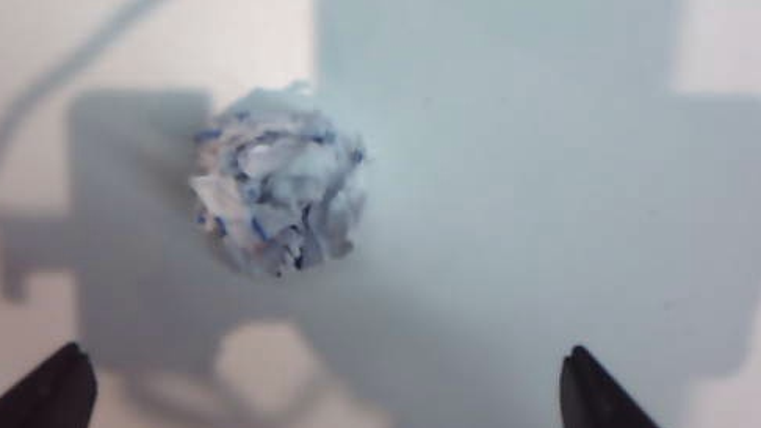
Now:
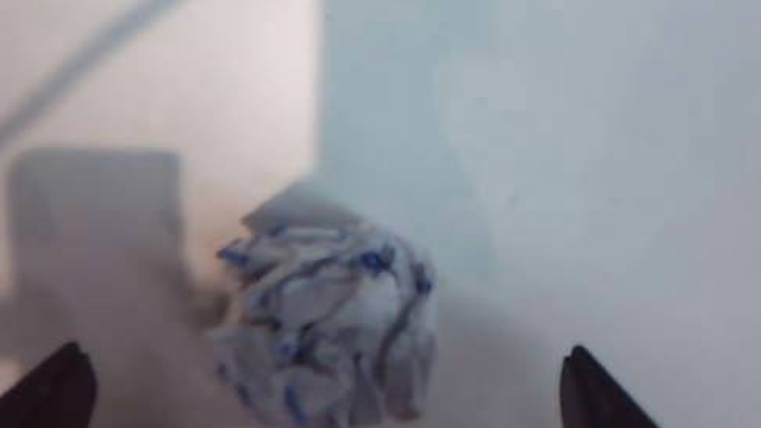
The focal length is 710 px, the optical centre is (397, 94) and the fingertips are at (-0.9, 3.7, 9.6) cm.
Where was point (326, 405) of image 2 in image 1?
[282, 229]
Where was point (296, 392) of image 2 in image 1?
[260, 220]
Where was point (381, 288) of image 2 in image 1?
[324, 153]
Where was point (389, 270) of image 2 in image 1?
[330, 144]
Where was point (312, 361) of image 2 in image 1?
[271, 200]
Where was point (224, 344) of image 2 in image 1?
[205, 186]
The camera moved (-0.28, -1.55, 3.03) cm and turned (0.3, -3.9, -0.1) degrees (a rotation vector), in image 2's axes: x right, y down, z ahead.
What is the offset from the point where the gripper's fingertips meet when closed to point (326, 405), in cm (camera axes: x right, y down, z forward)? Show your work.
In image 1: (282, 229)
Lens distortion: small
Corrected for the turn = (282, 229) rotated by (-0.3, 3.9, 0.1) degrees = (331, 232)
Shift in y = 232 - 405 = -173 px
Pixels from centre = 232 - 94 = 138 px
Depth = (focal length · move down - pixels from centre · move ahead) / shift = (710 · (-1.55) - 138 · 3.03) / (-173) = (-1100.5 - 418.14) / (-173) = -1518.64 / (-173) = 8.8 cm
Right of the camera = (x - centre x) · depth / focal length = (326 - 397) · 8.8 / 710 = -0.9 cm
Down from the camera = (y - centre y) · depth / focal length = (405 - 94) · 8.8 / 710 = 3.9 cm
Offset = (right, down, depth) - fingertips = (-0.9, 3.9, 8.8) - (-0.9, 3.7, 9.6) = (0.0, 0.2, -0.8) cm
Would closing now pinch that exact spot? yes
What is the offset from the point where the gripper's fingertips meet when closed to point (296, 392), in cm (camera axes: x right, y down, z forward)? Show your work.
In image 1: (260, 220)
Lens distortion: small
Corrected for the turn = (260, 220) rotated by (-0.3, 3.9, 0.1) degrees = (309, 222)
Shift in y = 222 - 392 = -170 px
Pixels from centre = 222 - 94 = 128 px
Depth = (focal length · move down - pixels from centre · move ahead) / shift = (710 · (-1.55) - 128 · 3.03) / (-170) = (-1100.5 - 387.84) / (-170) = -1488.34 / (-170) = 8.8 cm
Right of the camera = (x - centre x) · depth / focal length = (296 - 397) · 8.8 / 710 = -1.3 cm
Down from the camera = (y - centre y) · depth / focal length = (392 - 94) · 8.8 / 710 = 3.7 cm
Offset = (right, down, depth) - fingertips = (-1.3, 3.7, 8.8) - (-0.9, 3.7, 9.6) = (-0.4, 0.0, -0.8) cm
Would closing now pinch that exact spot? yes
